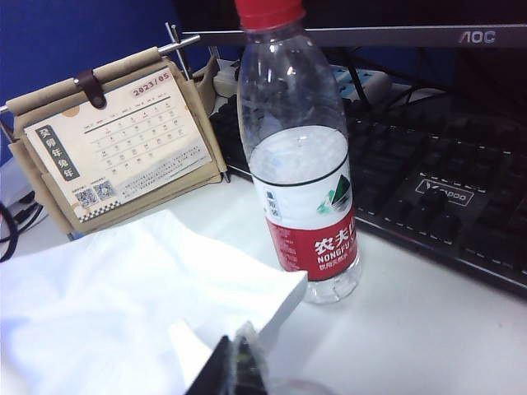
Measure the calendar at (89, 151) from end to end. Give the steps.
True size ≈ 19.7 cm
Endpoints: (28, 175), (202, 109)
Size in the image = √((202 - 28)² + (175 - 109)²) = 186 px
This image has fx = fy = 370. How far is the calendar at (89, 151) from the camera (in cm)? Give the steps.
Distance from the camera = focal length · true size / size in the image = 370 · 19.7 / 186 = 39.2 cm
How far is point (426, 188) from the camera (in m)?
0.31
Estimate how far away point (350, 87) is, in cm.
47.7
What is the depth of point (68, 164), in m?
0.40
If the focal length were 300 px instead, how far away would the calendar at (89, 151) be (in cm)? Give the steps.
Distance from the camera = focal length · true size / size in the image = 300 · 19.7 / 186 = 31.8 cm
